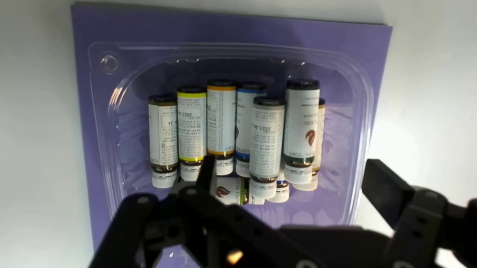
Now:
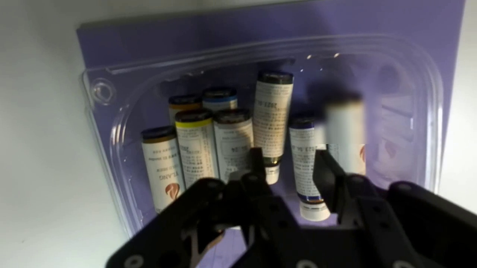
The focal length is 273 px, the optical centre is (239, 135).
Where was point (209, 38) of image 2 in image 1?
[207, 33]
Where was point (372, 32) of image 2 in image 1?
[330, 50]
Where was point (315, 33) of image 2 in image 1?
[289, 44]
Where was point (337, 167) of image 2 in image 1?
on the gripper
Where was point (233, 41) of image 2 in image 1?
[226, 39]
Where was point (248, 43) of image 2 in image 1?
[237, 43]
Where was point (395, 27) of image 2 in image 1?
[346, 50]
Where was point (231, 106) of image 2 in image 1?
moved
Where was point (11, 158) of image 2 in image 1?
out of view
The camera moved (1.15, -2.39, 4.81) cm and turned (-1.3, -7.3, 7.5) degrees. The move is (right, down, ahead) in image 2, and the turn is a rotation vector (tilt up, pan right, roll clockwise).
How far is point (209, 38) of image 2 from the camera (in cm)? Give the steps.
In image 1: (207, 33)
Lens distortion: small
Without the rotation = (207, 33) rotated by (1.3, 7.3, -7.5) degrees = (228, 30)
Parallax in x = 228 - 209 = 19 px
Pixels from centre = 228 - 239 = -11 px
Depth = (focal length · move right - pixels from centre · move ahead) / parallax = (273 · 1.15 - (-11) · 4.81) / 19 = (313.95 - (-52.91)) / 19 = 366.86 / 19 = 19.3 cm
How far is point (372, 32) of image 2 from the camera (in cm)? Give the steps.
In image 1: (330, 50)
Lens distortion: small
Without the rotation = (330, 50) rotated by (1.3, 7.3, -7.5) degrees = (358, 24)
Parallax in x = 358 - 372 = -14 px
Pixels from centre = 358 - 239 = 119 px
Depth = (focal length · move right - pixels from centre · move ahead) / parallax = (273 · 1.15 - 119 · 4.81) / (-14) = (313.95 - 572.39) / (-14) = -258.44 / (-14) = 18.5 cm
